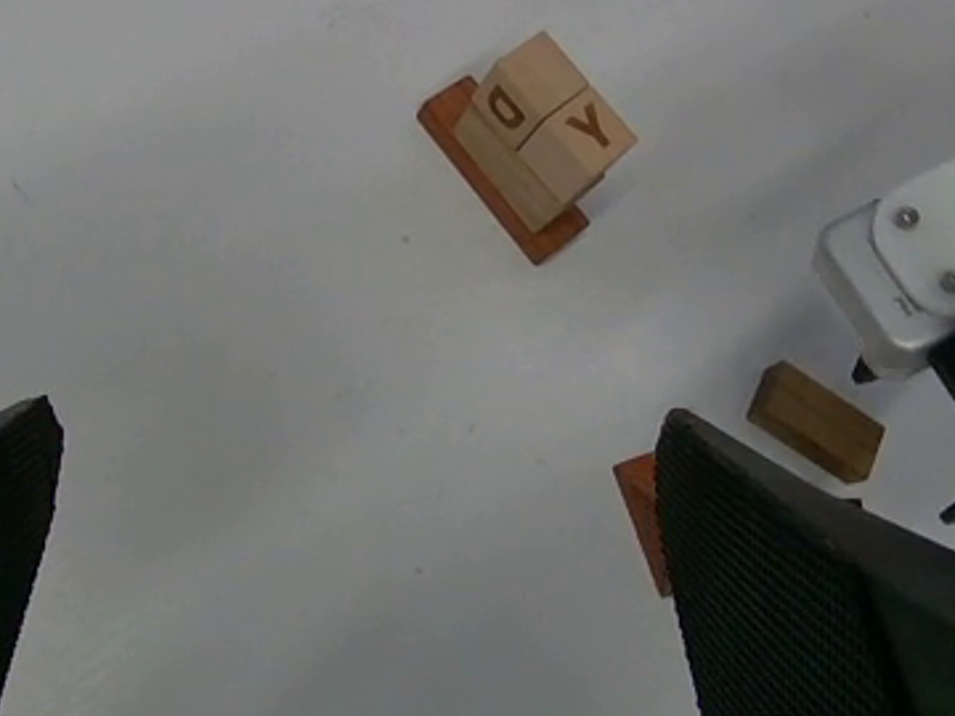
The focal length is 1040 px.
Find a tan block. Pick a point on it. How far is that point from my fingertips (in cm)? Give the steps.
Where the fingertips would meet: at (350, 424), depth: about 14.9 cm
Tan block: at (534, 80), depth: about 41.3 cm
Ahead = object depth - fingertip depth = 41.3 - 14.9 = 26.4 cm
Right of the fingertips: about 6.3 cm
Down from the fingertips: about -10.5 cm
Total distance = sqrt(ahead^2 + right^2 + down^2) = sqrt(26.4^2 + 6.3^2 + (-10.5)^2) = 29.1 cm
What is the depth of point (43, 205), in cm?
42.0
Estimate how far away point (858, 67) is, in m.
0.569
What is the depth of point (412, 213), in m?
0.465
